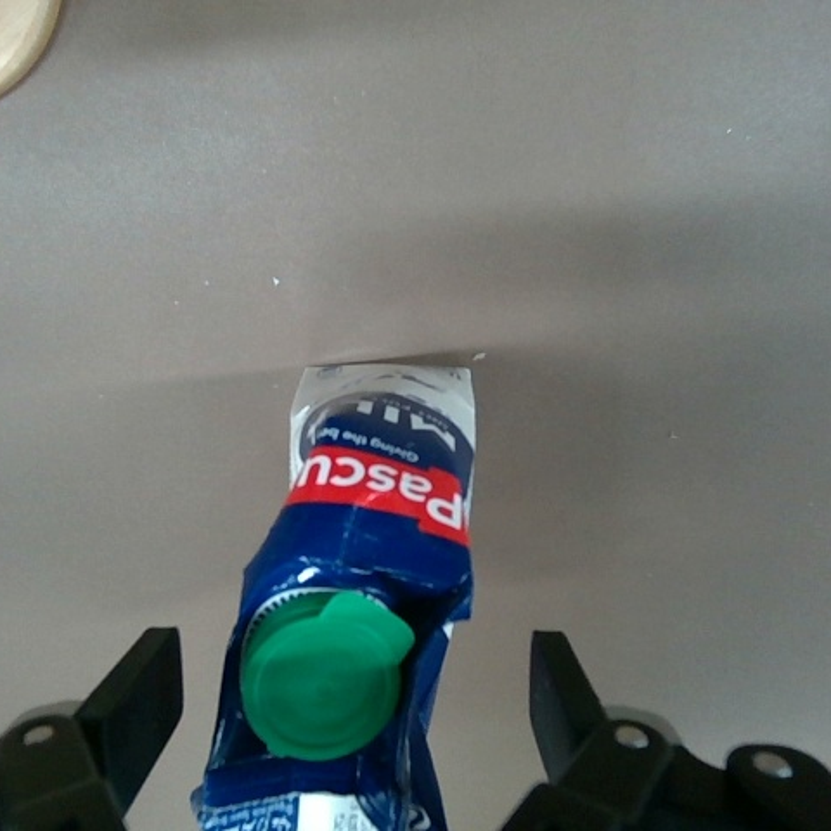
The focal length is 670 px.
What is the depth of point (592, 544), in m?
0.334
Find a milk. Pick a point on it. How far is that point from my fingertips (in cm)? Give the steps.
Where the fingertips would meet: at (354, 676), depth ≈ 16.4 cm
Milk: at (357, 589), depth ≈ 13.3 cm
Forward = object depth - fingertip depth = 13.3 - 16.4 = -3.1 cm
Right of the fingertips ≈ 0.3 cm
Down from the fingertips ≈ -2.9 cm
Distance = √(forward² + right² + down²) = √((-3.1)² + 0.3² + (-2.9)²) = 4.3 cm
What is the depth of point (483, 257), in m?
0.290
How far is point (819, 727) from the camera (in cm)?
37.3
